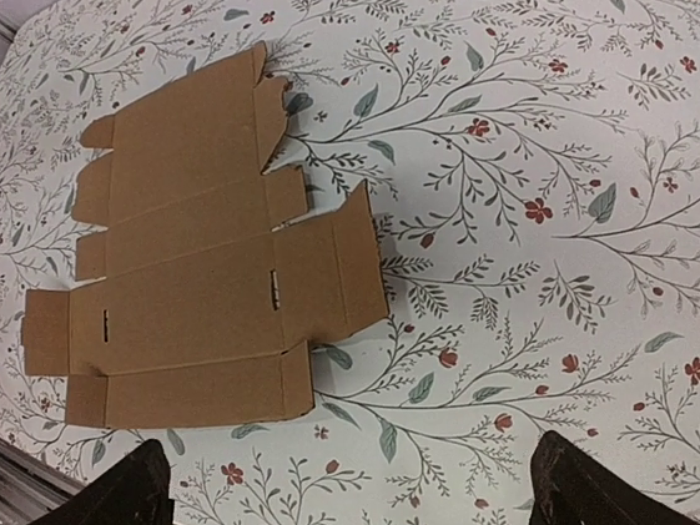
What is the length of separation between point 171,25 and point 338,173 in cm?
30.7

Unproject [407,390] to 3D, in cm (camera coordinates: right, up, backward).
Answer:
(3.8, -8.4, -26.9)

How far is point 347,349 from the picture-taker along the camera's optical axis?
285 millimetres

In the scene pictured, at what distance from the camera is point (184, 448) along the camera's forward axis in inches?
11.85

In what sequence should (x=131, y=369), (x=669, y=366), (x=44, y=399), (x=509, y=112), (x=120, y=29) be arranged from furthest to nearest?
(x=120, y=29), (x=44, y=399), (x=131, y=369), (x=509, y=112), (x=669, y=366)

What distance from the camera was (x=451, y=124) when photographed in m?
0.30

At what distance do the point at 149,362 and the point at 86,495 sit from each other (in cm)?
28.0

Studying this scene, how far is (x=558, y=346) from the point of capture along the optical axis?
249 mm

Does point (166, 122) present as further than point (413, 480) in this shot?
Yes

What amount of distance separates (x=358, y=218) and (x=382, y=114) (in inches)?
4.19

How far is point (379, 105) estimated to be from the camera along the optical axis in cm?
31.8

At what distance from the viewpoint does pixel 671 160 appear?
0.816 feet

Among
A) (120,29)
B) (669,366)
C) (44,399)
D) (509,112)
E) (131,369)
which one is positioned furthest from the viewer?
(120,29)

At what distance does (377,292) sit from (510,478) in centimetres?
15.2

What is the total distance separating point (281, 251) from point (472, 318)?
0.14 metres

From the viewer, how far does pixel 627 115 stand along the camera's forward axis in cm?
26.4

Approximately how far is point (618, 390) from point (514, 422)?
0.240ft

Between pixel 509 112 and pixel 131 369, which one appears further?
pixel 131 369

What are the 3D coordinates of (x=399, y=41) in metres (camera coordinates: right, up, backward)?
(0.043, 0.187, -0.327)

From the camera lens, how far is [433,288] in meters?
0.28

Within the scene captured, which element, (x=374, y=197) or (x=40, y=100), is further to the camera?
(x=40, y=100)

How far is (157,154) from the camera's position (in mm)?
368

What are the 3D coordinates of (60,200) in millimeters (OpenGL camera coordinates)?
(-327, 68, -401)
